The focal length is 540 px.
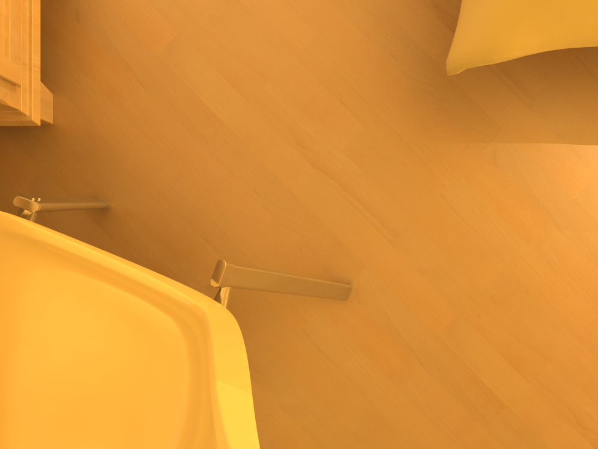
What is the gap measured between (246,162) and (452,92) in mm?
439

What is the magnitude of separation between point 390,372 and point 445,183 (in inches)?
15.6

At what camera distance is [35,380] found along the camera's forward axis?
656 millimetres

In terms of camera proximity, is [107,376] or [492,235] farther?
[492,235]

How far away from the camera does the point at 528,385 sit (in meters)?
1.08

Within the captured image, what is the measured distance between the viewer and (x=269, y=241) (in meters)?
1.08

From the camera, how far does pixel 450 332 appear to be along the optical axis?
1.08 metres

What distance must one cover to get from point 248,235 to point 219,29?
0.42m

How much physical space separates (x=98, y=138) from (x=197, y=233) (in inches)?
10.9

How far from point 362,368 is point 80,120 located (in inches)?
29.8

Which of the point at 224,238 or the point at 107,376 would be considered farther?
the point at 224,238

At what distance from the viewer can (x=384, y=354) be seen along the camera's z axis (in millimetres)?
1077

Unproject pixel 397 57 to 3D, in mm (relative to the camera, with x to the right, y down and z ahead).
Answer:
(199, -336, 1079)

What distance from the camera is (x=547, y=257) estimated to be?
1078mm

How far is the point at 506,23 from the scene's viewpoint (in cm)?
70

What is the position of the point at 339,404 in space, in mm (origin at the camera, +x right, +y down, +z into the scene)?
(82, 362, 1077)

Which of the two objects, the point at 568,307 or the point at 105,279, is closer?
the point at 105,279

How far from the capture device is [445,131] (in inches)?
42.5

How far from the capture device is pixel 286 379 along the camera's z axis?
108 centimetres

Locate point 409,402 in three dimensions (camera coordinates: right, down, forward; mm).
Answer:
(222, 358, 1076)

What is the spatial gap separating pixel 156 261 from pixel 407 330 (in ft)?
1.72
